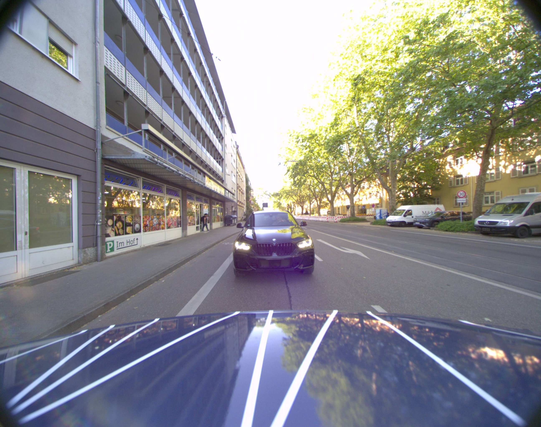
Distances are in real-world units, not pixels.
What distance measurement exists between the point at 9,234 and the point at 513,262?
12.9m

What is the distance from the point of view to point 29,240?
4.15m

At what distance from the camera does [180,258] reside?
695cm

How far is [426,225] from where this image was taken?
1727cm

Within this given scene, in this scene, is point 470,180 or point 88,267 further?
point 470,180

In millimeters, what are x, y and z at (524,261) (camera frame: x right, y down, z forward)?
(7898, 1439, 5933)

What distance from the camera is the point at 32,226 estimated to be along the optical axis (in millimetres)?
4220

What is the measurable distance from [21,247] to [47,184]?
5.01 feet

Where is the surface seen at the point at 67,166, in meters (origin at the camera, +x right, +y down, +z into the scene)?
(-5.22, -1.24, 4.85)

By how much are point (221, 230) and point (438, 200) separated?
33820 millimetres

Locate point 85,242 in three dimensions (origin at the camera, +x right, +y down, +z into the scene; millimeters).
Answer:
(-5191, 758, 5291)

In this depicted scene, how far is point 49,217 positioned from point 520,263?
13.0m

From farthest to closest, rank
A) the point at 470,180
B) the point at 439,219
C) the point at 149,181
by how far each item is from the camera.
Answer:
1. the point at 470,180
2. the point at 439,219
3. the point at 149,181

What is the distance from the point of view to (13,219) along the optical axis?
3.88m

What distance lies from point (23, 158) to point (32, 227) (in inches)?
58.0

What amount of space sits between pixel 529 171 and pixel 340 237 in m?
24.7

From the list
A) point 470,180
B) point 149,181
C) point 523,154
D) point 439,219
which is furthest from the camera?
point 470,180

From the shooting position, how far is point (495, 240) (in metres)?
11.5

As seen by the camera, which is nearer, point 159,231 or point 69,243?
point 69,243

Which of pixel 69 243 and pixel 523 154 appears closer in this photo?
pixel 69 243

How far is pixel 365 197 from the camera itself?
168ft

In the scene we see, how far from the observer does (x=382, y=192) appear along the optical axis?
1726 inches

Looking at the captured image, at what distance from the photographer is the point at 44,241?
14.7 ft
